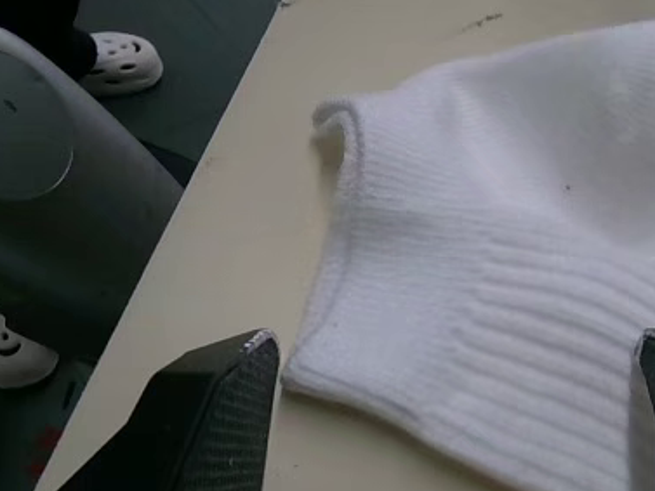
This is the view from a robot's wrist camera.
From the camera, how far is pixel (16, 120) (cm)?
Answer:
25.7 cm.
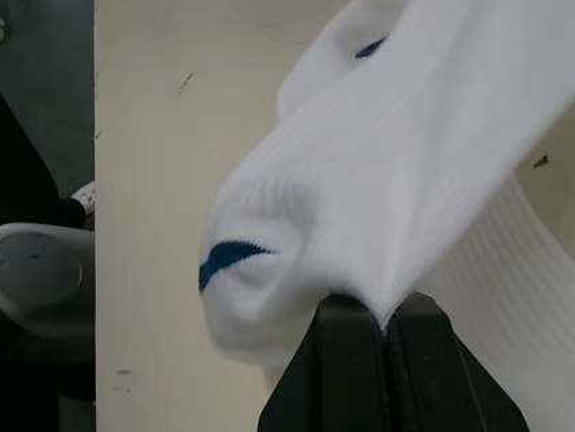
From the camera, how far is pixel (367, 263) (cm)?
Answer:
9.1 cm.
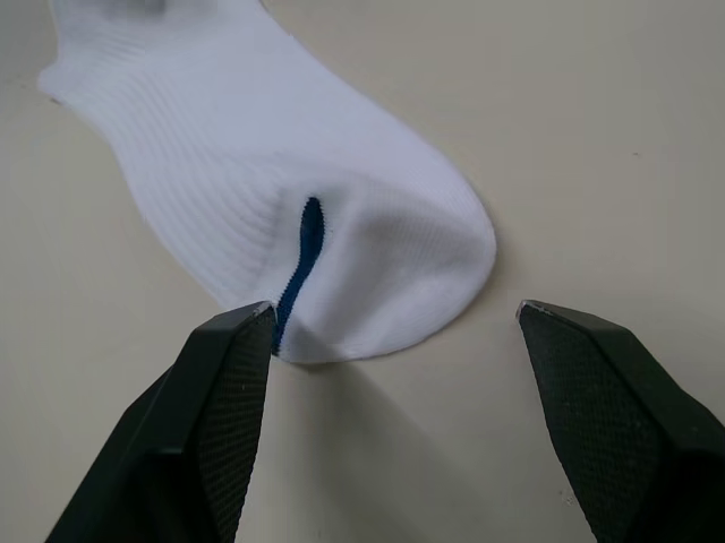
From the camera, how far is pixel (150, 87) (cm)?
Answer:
18.4 cm.
